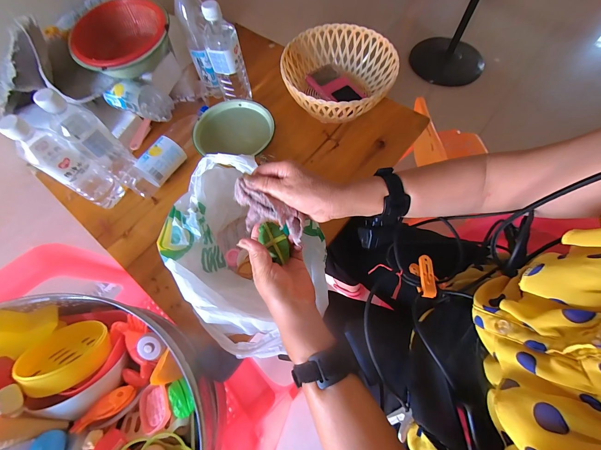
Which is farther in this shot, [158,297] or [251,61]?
[251,61]

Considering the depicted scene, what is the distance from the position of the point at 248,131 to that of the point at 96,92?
0.302 meters

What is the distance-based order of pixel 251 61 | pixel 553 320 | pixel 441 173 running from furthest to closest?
1. pixel 251 61
2. pixel 441 173
3. pixel 553 320

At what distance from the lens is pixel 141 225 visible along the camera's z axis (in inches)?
21.08

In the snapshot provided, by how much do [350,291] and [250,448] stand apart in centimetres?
54.6

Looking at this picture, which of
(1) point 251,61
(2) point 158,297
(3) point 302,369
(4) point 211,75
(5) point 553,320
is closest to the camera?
(5) point 553,320

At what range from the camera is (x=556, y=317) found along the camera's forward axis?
217 millimetres

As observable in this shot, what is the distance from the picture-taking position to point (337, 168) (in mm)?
613

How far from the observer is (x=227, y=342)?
0.393 meters

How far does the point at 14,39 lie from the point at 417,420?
865mm

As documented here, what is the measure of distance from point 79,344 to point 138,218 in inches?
9.61

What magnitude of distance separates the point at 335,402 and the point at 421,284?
18.1cm

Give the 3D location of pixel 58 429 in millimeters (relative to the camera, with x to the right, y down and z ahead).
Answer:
(-293, 248, 318)

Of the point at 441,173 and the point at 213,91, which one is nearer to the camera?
the point at 441,173

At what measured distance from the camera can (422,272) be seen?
0.360m

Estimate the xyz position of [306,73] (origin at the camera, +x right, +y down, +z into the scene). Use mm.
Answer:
(15, -385, 666)

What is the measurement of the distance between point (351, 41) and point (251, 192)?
0.540 meters

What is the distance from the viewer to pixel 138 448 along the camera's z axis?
0.333 m

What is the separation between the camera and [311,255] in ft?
1.412

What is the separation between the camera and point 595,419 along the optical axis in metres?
0.165

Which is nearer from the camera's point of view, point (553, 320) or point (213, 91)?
point (553, 320)

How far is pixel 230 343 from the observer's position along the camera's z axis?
0.394m

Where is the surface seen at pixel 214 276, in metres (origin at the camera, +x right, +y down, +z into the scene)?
(-0.145, 0.087, 0.442)
